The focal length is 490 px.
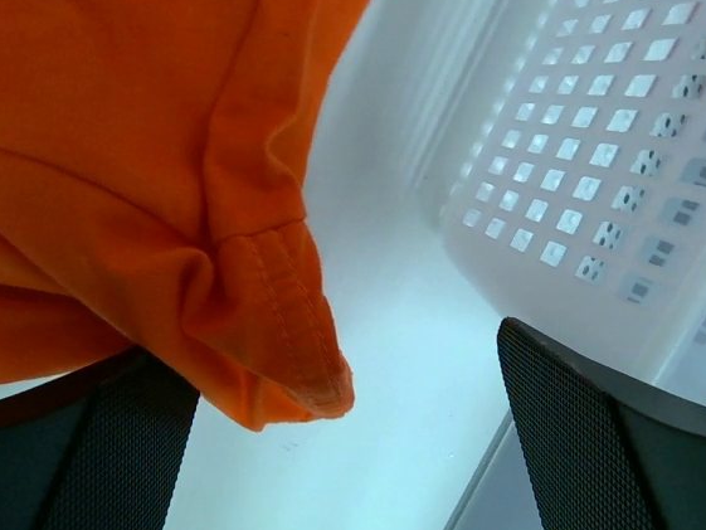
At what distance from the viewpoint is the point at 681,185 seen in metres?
0.120

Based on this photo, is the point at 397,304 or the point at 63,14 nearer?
the point at 63,14

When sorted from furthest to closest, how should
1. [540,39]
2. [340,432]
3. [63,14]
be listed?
[340,432] > [540,39] > [63,14]

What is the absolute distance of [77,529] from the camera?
0.265 ft

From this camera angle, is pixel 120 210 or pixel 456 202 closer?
pixel 120 210

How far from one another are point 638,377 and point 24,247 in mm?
140

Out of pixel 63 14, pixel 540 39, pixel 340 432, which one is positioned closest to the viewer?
pixel 63 14

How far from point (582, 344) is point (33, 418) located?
0.123 meters

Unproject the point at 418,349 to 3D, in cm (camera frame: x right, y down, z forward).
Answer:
(3.2, 4.1, 23.8)

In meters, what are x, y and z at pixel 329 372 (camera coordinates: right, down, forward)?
(-0.006, 0.025, 0.114)

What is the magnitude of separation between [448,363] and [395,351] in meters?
0.043

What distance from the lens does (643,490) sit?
72 millimetres

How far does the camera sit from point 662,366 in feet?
0.366

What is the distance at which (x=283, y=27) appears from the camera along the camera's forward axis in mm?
118

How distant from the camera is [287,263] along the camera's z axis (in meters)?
0.114

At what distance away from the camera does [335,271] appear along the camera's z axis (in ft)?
0.621

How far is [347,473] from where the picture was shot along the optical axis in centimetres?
24.8

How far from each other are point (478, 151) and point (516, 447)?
264 millimetres

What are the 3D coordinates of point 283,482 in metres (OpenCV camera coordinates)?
(-0.031, 0.099, 0.223)

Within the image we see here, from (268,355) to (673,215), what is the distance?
10.3 cm

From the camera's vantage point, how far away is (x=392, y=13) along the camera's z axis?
0.159 metres

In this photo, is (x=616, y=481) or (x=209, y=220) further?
(x=209, y=220)
